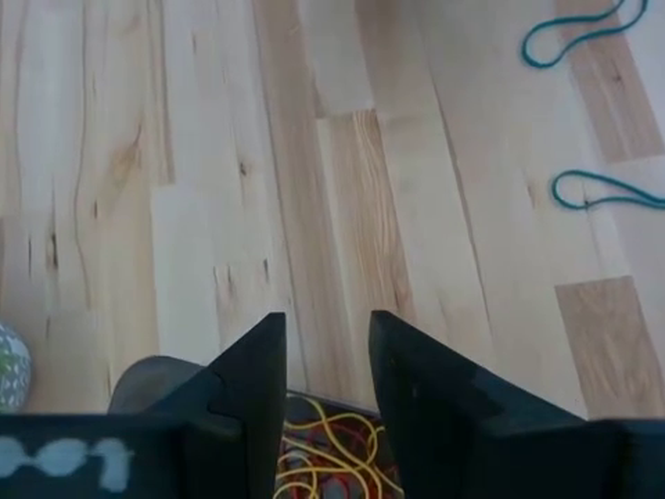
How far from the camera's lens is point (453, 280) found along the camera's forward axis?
301 millimetres

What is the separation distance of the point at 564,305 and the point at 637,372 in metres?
0.054

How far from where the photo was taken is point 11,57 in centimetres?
36.9

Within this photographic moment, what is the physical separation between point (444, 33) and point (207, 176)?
8.12 inches

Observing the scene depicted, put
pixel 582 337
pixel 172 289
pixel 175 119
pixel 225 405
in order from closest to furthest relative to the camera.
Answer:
1. pixel 225 405
2. pixel 582 337
3. pixel 172 289
4. pixel 175 119

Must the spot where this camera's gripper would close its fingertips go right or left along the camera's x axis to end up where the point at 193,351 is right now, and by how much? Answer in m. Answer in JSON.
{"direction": "left", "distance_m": 0.096}

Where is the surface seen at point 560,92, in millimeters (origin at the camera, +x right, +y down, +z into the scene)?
(157, -109, 326)

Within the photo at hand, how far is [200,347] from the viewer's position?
0.301 meters

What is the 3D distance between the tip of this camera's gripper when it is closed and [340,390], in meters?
0.193

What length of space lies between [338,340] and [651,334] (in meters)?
0.188

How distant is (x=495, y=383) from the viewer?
7.2 cm

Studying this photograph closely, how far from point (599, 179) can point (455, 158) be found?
0.302 feet

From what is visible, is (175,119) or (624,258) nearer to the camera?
(624,258)

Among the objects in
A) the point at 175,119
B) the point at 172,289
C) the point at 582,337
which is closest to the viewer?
the point at 582,337

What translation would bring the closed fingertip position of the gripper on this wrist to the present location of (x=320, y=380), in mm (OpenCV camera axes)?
(-8, 65, 181)

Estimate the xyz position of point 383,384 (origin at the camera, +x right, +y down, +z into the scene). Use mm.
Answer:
(10, 29, 96)

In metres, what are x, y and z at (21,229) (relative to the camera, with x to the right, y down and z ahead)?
(-0.245, -0.016, 0.330)

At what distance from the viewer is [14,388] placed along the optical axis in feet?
0.887

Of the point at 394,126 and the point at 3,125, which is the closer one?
the point at 394,126

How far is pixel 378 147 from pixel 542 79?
123 millimetres

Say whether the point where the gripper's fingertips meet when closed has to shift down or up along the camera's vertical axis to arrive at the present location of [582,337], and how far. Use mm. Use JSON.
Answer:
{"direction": "down", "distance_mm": 34}

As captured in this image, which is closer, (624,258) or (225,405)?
(225,405)

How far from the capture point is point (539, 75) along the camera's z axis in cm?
33.0

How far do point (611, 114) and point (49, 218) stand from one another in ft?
1.359

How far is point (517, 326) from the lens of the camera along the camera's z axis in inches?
11.48

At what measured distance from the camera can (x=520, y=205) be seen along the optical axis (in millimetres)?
309

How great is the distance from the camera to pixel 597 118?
32.0 cm
